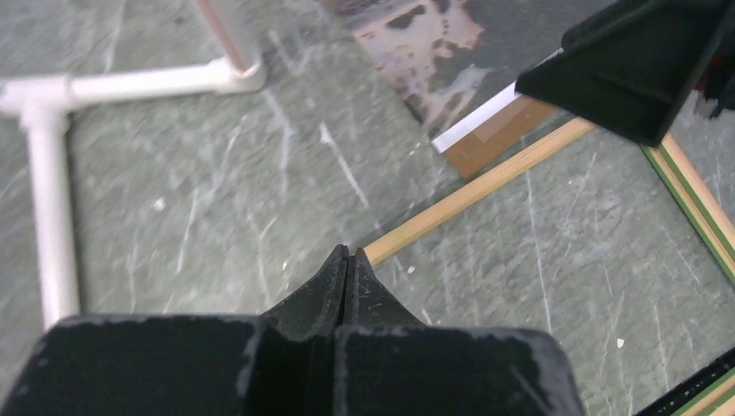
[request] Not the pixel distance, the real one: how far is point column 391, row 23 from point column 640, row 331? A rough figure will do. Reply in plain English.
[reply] A straight line from point column 391, row 23 to point column 640, row 331 would be 43 cm long.
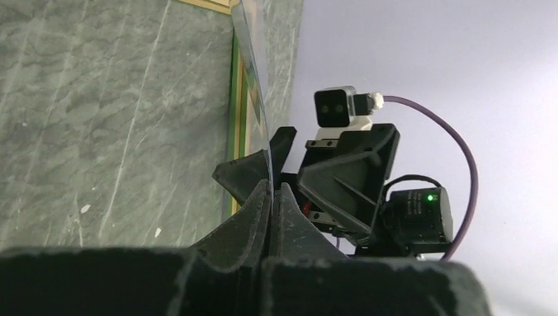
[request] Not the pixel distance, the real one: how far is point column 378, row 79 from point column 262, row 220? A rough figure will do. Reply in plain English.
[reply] A straight line from point column 378, row 79 to point column 262, row 220 would be 67 cm long.
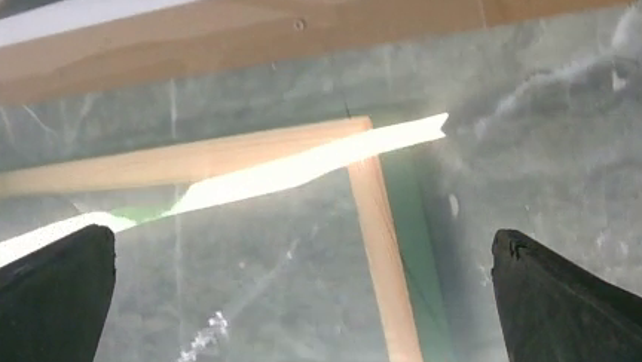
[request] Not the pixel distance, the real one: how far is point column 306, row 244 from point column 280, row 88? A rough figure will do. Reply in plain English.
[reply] A straight line from point column 306, row 244 to point column 280, row 88 would be 7 cm long.
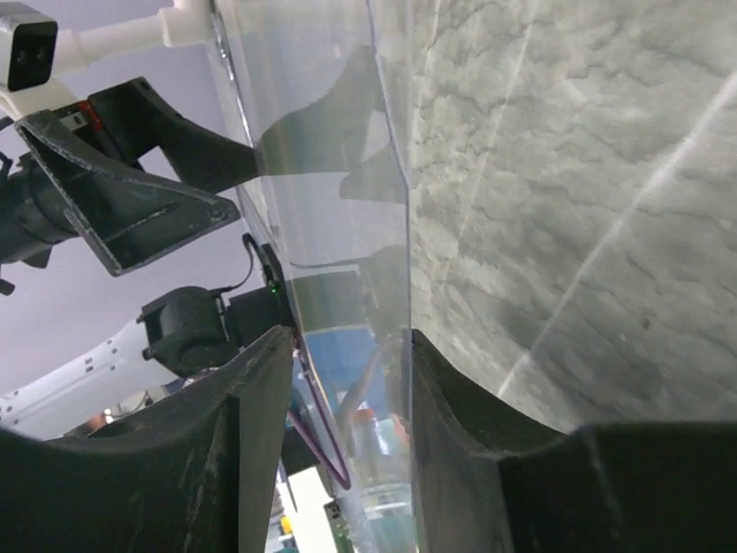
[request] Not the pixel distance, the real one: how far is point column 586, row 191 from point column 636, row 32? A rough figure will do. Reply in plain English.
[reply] A straight line from point column 586, row 191 to point column 636, row 32 would be 3 cm long.
